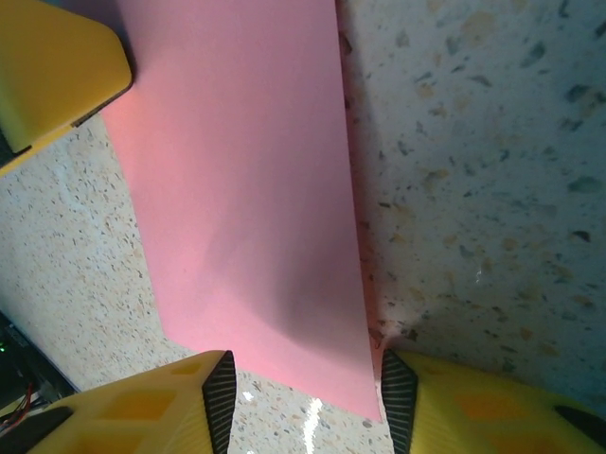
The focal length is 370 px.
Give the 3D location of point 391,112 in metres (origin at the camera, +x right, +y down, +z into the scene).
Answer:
(0.016, -0.022, 0.068)

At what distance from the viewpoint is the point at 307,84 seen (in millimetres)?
76

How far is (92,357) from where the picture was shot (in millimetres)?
256

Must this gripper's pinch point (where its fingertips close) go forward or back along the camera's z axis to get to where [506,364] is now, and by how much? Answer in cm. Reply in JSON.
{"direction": "back", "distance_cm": 1.9}

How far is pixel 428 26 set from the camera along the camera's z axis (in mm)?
59

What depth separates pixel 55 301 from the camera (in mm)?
256

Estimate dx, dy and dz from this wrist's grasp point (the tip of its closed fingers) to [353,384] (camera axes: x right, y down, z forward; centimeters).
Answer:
(1.2, 0.8, 1.0)

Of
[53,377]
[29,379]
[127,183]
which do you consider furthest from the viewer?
[29,379]

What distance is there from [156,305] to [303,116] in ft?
0.38

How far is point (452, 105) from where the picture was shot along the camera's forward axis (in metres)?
0.06

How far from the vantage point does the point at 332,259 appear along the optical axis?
3.55 inches

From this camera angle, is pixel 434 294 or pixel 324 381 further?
pixel 324 381

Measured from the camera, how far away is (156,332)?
17.2cm

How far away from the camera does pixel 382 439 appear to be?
10.6 centimetres

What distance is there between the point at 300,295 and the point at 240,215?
28 mm

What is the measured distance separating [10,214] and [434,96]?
27.5 centimetres

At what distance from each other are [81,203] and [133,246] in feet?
0.13

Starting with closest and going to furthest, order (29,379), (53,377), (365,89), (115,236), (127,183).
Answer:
(365,89) → (127,183) → (115,236) → (53,377) → (29,379)

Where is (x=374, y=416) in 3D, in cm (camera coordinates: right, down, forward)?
(2.0, 5.2, 10.4)

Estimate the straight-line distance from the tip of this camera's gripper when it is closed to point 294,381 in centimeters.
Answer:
3.1

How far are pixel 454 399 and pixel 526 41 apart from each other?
5.9cm

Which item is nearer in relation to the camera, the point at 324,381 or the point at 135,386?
the point at 135,386

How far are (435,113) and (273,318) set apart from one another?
76 mm

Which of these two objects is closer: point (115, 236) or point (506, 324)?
point (506, 324)

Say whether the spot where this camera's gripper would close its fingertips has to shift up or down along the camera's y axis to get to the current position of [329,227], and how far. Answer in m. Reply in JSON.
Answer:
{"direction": "up", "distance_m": 0.035}

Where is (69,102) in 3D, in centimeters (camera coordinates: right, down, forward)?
(-5.6, -3.1, 8.8)

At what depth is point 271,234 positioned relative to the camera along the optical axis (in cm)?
9.9
